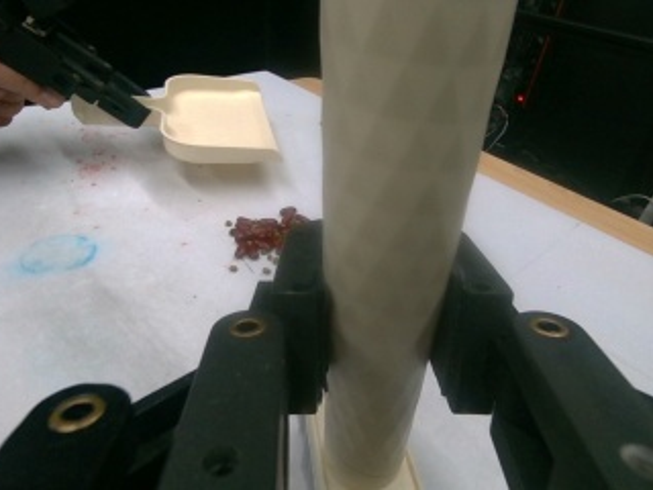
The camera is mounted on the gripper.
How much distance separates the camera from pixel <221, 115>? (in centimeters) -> about 46.7cm
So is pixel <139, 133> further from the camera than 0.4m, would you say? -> yes
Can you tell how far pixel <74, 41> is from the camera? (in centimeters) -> about 39.3cm
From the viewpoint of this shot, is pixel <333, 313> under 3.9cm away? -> no
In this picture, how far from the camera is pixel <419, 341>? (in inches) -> about 3.4in
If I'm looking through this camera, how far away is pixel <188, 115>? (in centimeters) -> about 45.7cm
